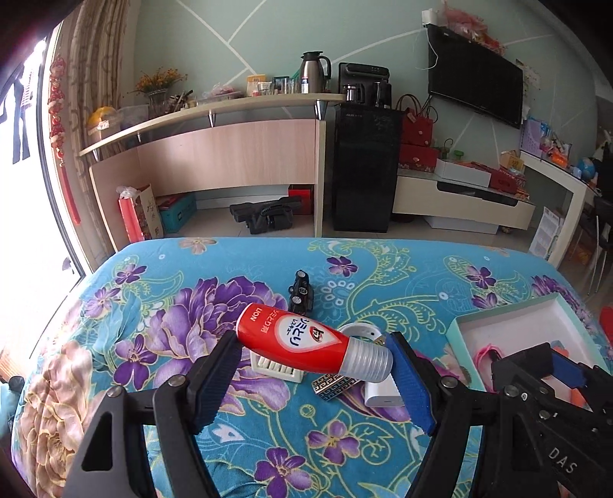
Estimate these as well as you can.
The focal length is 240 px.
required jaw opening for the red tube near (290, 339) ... 2.3 centimeters
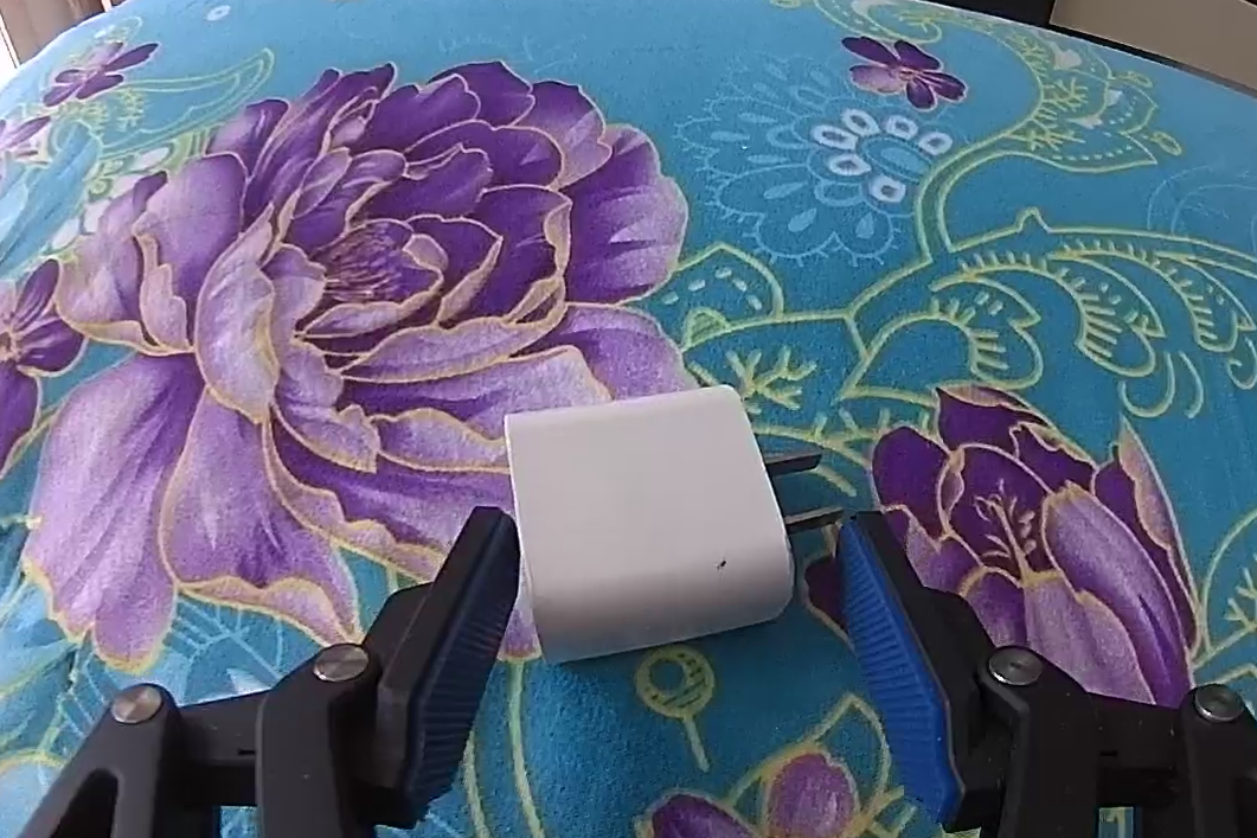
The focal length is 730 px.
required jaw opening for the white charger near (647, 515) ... 4.1 centimeters
